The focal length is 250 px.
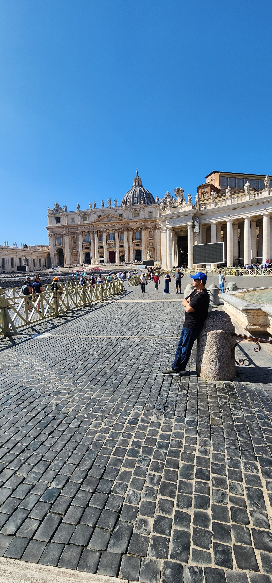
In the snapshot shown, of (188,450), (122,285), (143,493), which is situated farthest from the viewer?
(122,285)

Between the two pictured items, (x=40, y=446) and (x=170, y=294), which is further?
(x=170, y=294)

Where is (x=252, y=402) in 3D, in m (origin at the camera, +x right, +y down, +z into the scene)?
(1.51, 1.44, 3.29)

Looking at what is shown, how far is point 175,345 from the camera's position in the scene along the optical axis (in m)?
5.92

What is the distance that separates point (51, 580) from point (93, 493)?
0.57 meters

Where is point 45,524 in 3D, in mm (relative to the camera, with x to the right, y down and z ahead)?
(-672, 1728, 1882)

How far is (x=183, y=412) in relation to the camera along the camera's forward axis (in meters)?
3.20

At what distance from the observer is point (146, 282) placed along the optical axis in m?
27.7

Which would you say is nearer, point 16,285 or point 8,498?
point 8,498

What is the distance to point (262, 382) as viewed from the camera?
3.89m

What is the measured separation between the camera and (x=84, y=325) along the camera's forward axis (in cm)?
874

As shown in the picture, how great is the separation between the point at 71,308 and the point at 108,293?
5572 millimetres

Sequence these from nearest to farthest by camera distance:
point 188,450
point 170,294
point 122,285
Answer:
point 188,450, point 170,294, point 122,285

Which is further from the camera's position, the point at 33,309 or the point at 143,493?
the point at 33,309

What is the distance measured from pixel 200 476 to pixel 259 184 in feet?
184

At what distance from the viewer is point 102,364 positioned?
4953 mm

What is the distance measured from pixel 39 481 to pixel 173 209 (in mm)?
39900

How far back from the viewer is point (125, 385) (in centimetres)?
403

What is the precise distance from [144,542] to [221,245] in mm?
13285

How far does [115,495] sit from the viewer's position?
2088 millimetres

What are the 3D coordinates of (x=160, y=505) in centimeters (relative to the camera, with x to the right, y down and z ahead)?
(19, 166, 198)

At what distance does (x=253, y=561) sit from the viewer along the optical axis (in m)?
1.57

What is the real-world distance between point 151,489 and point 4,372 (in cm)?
378
